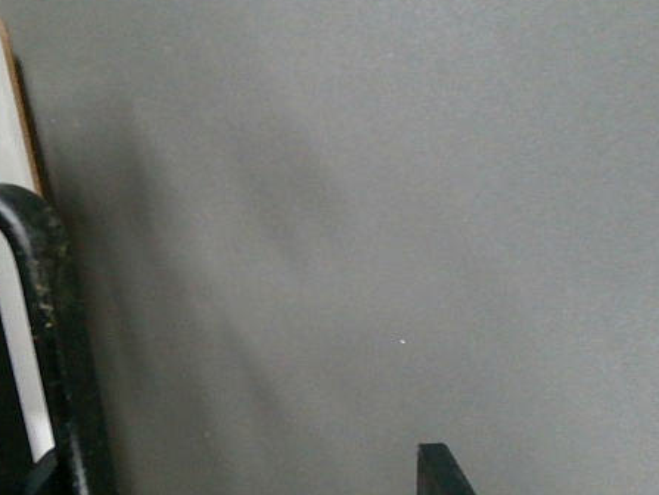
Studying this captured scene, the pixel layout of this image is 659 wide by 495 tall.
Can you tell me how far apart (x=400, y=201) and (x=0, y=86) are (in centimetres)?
16.4

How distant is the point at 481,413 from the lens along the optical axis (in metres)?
0.271

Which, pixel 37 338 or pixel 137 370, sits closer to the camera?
pixel 37 338

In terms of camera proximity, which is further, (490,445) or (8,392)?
(490,445)

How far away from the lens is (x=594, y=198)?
0.248 meters

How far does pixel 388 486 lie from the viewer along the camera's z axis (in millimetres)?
285

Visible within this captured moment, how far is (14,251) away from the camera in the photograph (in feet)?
0.392

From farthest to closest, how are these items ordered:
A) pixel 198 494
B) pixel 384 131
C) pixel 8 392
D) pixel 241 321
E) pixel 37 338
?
pixel 198 494
pixel 241 321
pixel 384 131
pixel 8 392
pixel 37 338

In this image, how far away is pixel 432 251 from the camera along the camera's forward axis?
0.263 m

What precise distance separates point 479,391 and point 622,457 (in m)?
0.068

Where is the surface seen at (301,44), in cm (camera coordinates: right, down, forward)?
(-1.3, -9.1, 25.8)

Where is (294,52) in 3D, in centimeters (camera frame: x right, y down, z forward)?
(-1.6, -8.8, 26.0)

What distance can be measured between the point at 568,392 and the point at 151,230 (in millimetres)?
213

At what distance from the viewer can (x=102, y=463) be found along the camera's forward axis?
0.420 ft

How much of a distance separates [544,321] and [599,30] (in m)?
0.122

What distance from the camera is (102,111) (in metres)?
0.280

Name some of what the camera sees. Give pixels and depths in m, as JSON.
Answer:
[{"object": "black handle", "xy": [50, 377], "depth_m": 0.120}]

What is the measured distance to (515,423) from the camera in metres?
0.269
